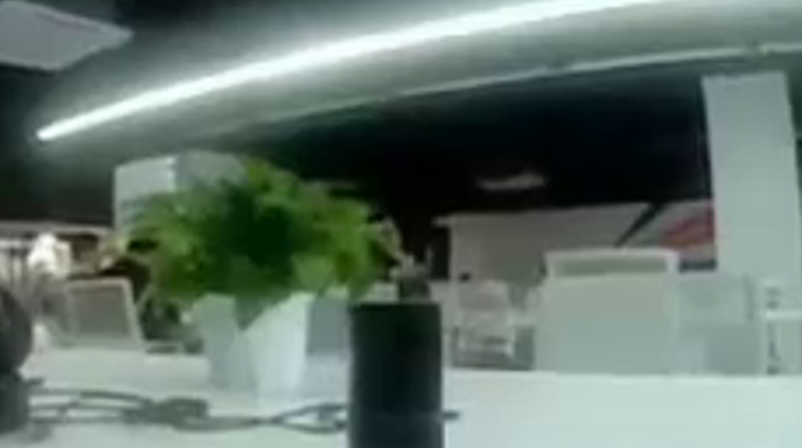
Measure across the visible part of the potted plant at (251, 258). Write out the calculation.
Real size ~ 25.1 cm
Endpoints: (196, 328), (311, 183)
Size in pixels = sqrt((311 - 196)**2 + (328 - 183)**2) = 185 px
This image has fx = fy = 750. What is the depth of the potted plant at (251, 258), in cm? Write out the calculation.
Depth = focal length * real size / size in pixels = 750 * 25.1 / 185 = 101.8 cm
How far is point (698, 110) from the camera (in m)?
4.748
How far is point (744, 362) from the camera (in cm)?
117.9
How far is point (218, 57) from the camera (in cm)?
438.7
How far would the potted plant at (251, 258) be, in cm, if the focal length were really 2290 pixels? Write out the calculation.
Depth = focal length * real size / size in pixels = 2290 * 25.1 / 185 = 310.7 cm
